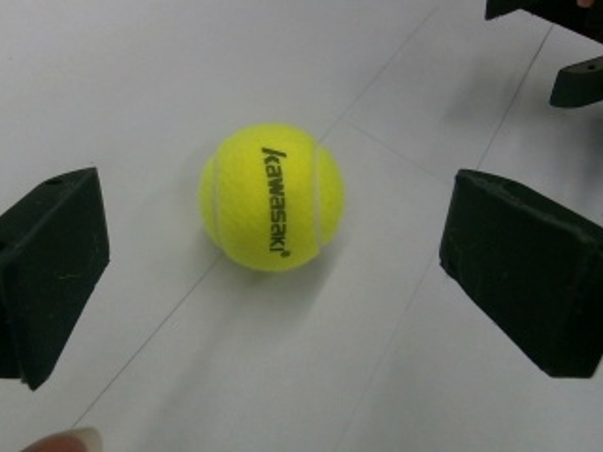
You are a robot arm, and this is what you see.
Edge to edge, the tennis ball spans 6.2cm.
The tennis ball sits 16.0cm from the camera.
